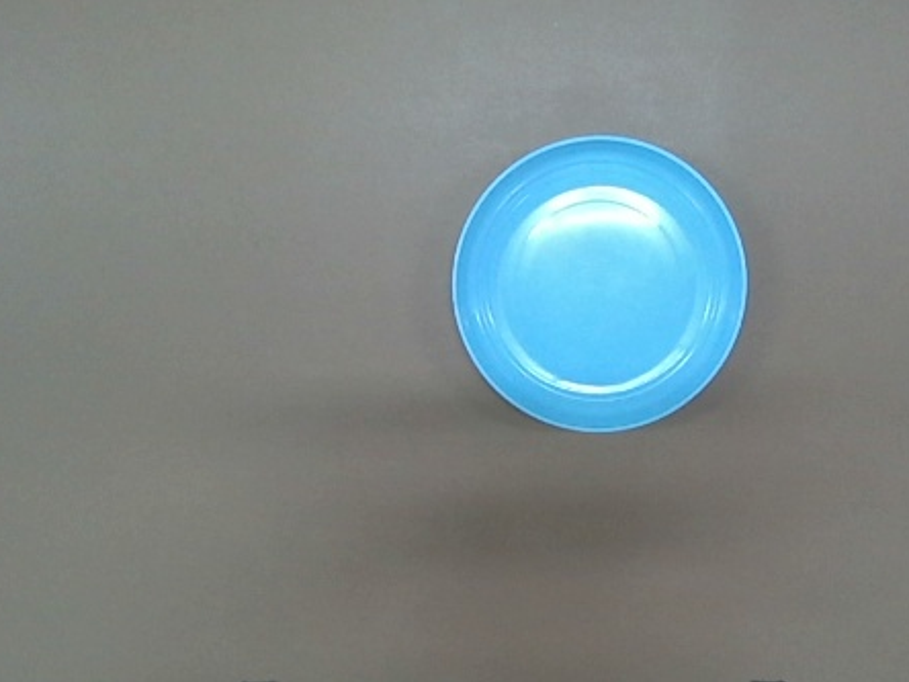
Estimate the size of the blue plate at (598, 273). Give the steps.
Physical size ≈ 19.6 cm
Edges: (599, 138), (599, 431)
Size in pixels = 431 − 138 = 293 px
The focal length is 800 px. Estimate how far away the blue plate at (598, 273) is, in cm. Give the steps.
Depth = focal length × physical size ÷ size in pixels = 800 × 19.6 ÷ 293 = 53.5 cm
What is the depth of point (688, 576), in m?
0.595
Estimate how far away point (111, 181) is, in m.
0.531
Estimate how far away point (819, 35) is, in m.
0.522
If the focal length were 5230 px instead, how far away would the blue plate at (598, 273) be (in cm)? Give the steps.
Depth = focal length × physical size ÷ size in pixels = 5230 × 19.6 ÷ 293 = 349.9 cm
